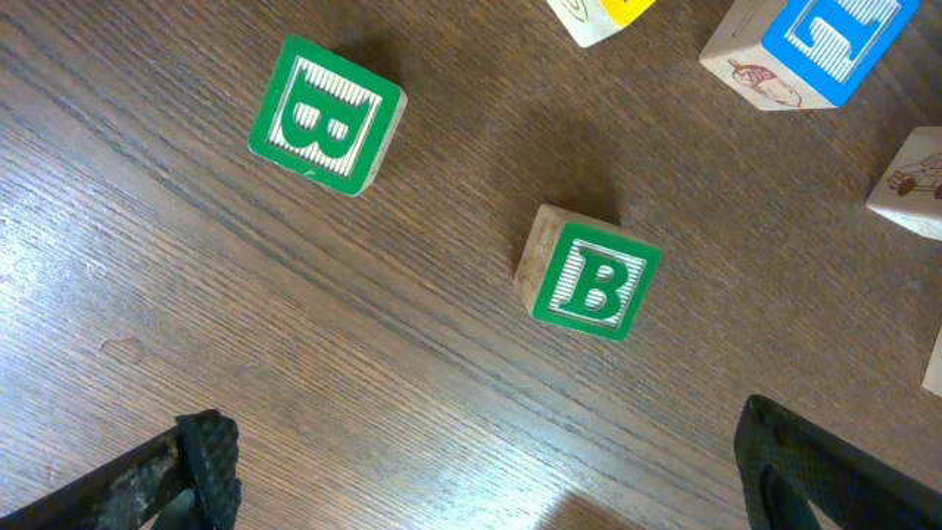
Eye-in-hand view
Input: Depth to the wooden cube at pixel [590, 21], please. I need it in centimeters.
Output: 12.9 centimeters
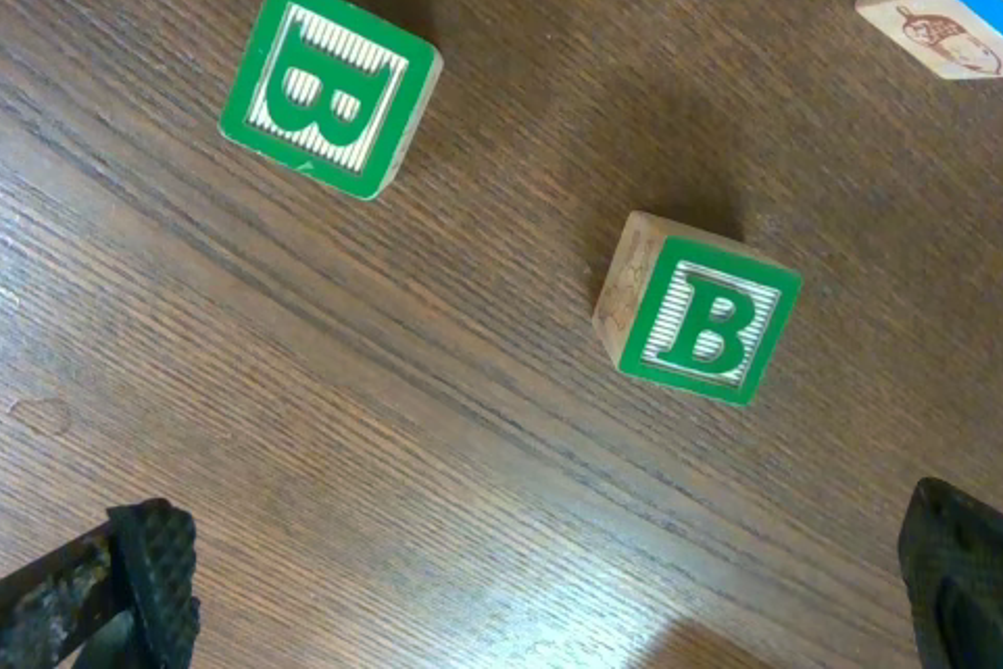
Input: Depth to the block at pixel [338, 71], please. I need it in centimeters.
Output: 11.8 centimeters
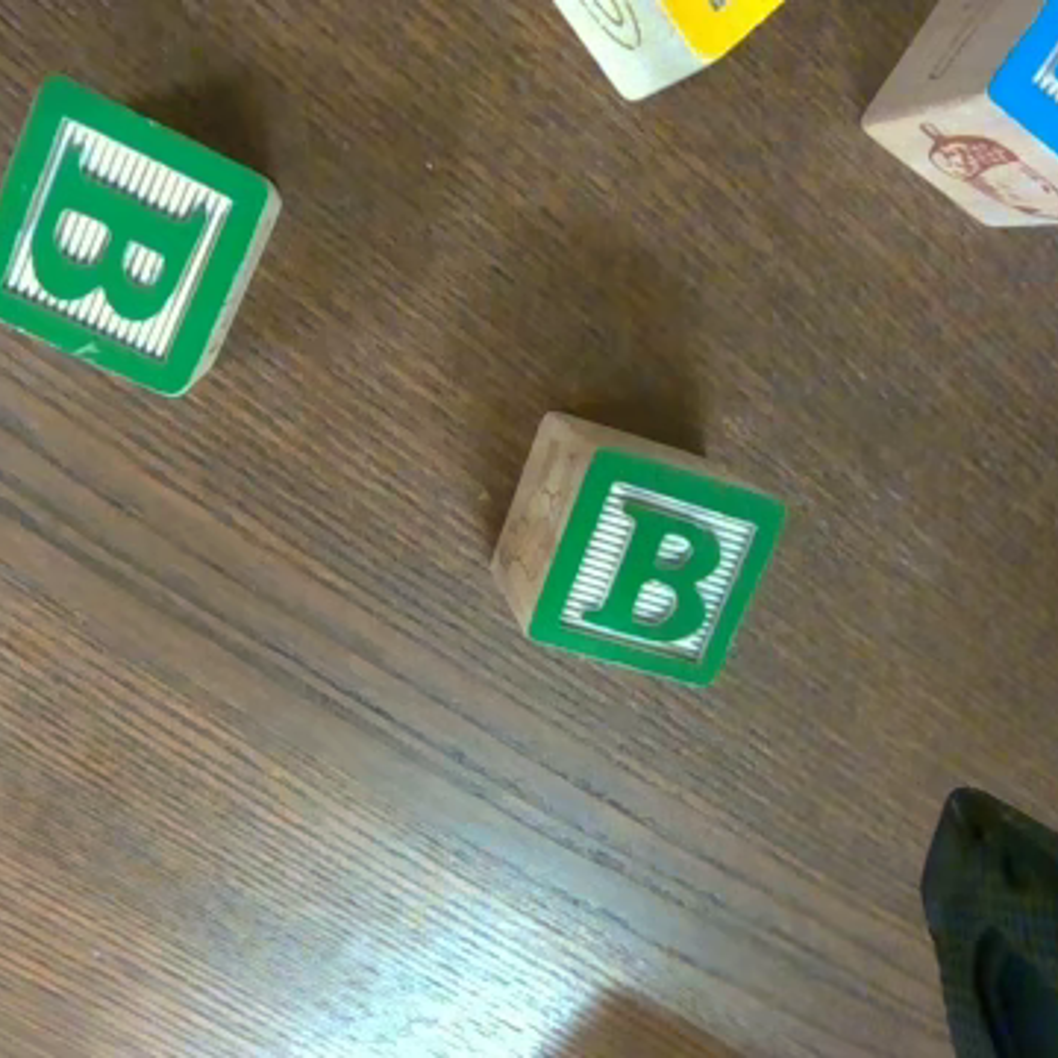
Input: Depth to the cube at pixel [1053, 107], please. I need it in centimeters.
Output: 12.1 centimeters
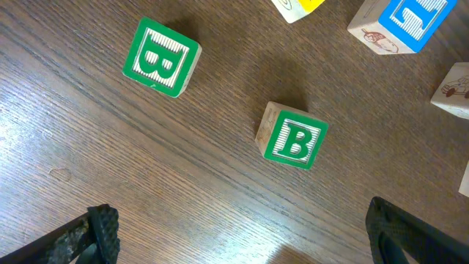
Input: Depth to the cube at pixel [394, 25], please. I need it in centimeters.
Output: 12.1 centimeters
